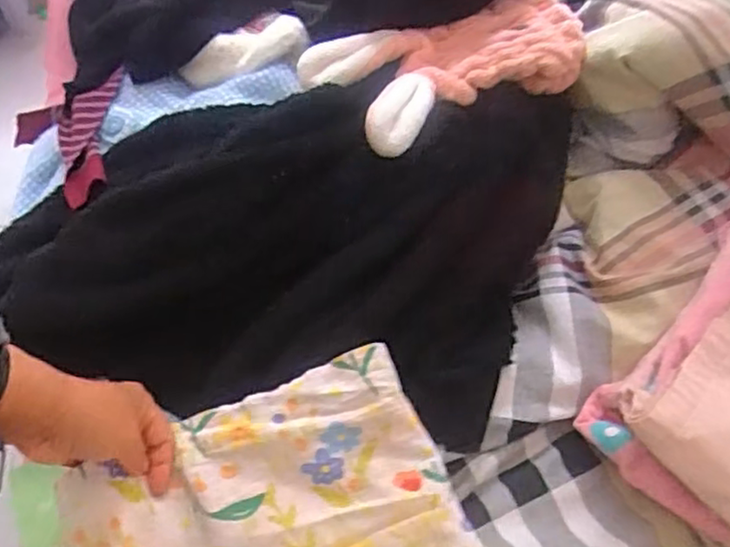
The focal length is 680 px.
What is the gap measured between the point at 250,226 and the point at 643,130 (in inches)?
14.38

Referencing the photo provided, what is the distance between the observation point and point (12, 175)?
1511mm

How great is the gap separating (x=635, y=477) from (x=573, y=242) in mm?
201

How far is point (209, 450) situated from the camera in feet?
1.563

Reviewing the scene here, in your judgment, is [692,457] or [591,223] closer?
[692,457]

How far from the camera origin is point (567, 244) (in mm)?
594

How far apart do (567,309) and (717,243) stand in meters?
0.147

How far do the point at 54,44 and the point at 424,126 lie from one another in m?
0.660

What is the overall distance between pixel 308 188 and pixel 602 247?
26.5 centimetres

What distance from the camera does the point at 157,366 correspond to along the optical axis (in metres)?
0.539

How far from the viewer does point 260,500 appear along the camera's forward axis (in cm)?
46.5

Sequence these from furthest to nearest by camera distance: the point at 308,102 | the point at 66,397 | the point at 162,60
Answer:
the point at 162,60, the point at 308,102, the point at 66,397

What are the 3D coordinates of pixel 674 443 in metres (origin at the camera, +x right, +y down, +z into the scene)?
(0.205, 0.112, 0.459)

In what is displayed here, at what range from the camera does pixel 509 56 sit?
59.2 centimetres

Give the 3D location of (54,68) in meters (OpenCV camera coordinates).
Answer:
(-0.462, -0.305, 0.990)

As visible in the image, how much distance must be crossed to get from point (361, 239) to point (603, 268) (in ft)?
0.699

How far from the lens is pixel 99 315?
536mm

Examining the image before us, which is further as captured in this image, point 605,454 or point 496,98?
point 496,98

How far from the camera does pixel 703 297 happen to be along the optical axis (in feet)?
1.779

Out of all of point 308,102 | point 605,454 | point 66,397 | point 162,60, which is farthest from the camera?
point 162,60

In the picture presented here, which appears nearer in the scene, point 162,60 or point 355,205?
point 355,205

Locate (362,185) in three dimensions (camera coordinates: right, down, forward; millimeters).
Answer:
(-2, -69, 531)

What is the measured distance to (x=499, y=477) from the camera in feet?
1.728
